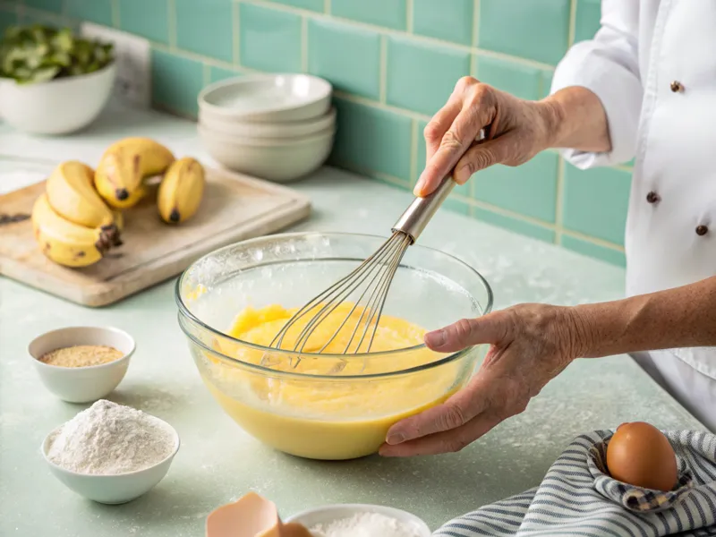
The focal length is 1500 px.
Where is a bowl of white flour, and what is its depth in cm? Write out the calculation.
Position in the image: (111, 453)
Edges: (43, 455), (177, 447)
Size in the image = sqrt((177 - 43)^2 + (455 - 447)^2) = 134 px
Real size ≈ 10.3 cm
Distance from the camera = focal length * real size / size in the image = 1500 * 10.3 / 134 = 115.3 cm
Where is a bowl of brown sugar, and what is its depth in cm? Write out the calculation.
Position in the image: (81, 361)
Edges: (35, 365), (131, 356)
Size in the image = sqrt((131 - 35)^2 + (365 - 356)^2) = 96 px
Real size ≈ 8.3 cm
Distance from the camera = focal length * real size / size in the image = 1500 * 8.3 / 96 = 129.7 cm
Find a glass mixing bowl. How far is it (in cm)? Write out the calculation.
Position in the image: (324, 380)
Edges: (182, 329), (485, 348)
Size in the image = sqrt((485 - 182)^2 + (348 - 329)^2) = 304 px
Real size ≈ 24.3 cm
Distance from the camera = focal length * real size / size in the image = 1500 * 24.3 / 304 = 119.9 cm
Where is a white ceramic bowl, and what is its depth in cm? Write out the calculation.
Position in the image: (111, 482)
Edges: (57, 477), (168, 470)
Size in the image = sqrt((168 - 57)^2 + (477 - 470)^2) = 111 px
Real size ≈ 8.4 cm
Distance from the camera = focal length * real size / size in the image = 1500 * 8.4 / 111 = 113.5 cm
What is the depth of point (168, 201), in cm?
164.1
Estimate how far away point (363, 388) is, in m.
1.16
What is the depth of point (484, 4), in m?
1.63
